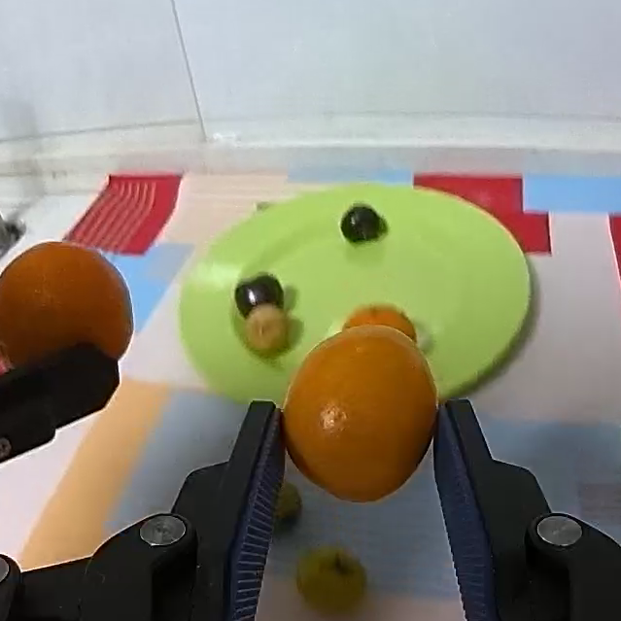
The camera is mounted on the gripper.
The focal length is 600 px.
Left/right direction to push the green fruit at 330,576 to the round lime-green plate at 444,260: right.
the on-screen vertical direction for getting the green fruit at 330,576 to the orange at 362,393 is up
versus the round lime-green plate at 444,260, the orange at 362,393 in camera depth: closer
Judged by distance to the camera, the orange at 362,393 versus the green fruit at 330,576 is closer.
